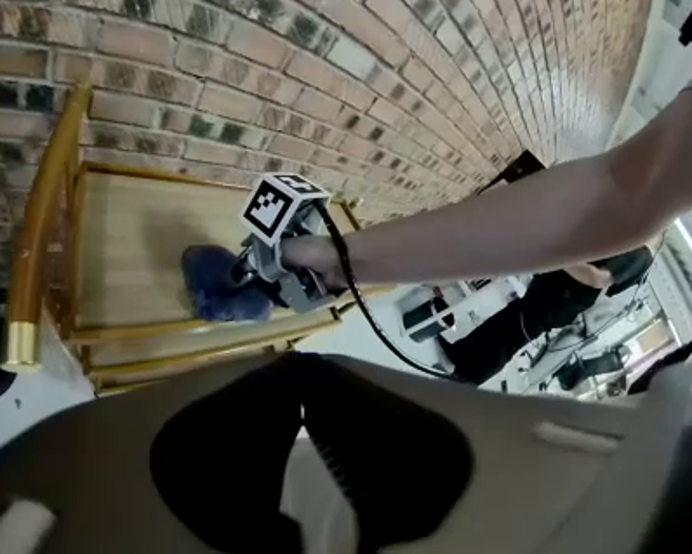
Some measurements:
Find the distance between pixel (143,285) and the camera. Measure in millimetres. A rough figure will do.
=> 290 millimeters
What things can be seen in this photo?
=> There is a brick-patterned wall, a wooden rack, a dark blue soft item, an arm with a hand-held device bearing a black-and-white marker cube, a black cable and another person in the background.
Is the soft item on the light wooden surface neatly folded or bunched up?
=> It looks bunched up.
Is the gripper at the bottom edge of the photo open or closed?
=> It isn't clear, because the dark shapes at the bottom edge don't plainly show whether the jaws are apart.
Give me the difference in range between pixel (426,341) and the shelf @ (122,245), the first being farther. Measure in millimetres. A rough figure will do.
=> 1604 millimeters
